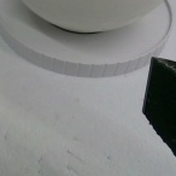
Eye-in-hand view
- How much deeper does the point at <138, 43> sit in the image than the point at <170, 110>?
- around 13.4 centimetres
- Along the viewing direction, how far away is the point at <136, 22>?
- around 25.1 centimetres
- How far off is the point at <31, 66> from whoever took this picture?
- around 21.2 centimetres
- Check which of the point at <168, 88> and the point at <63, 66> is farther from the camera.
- the point at <63, 66>
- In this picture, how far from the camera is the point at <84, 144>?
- around 17.9 centimetres
